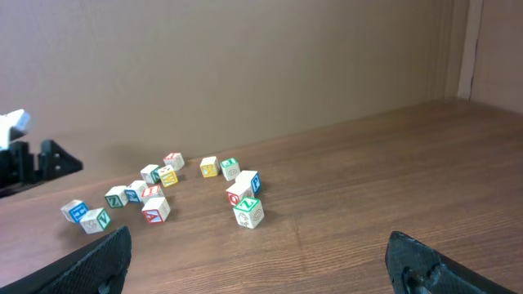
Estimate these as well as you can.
Prompt: Which way is the pale cube at <249, 215>, left or right of the gripper jaws?
Response: left

Prompt: Going 12 centimetres along the direction the fingers point: short of the pale cube at <249, 215> still?
Response: Yes.

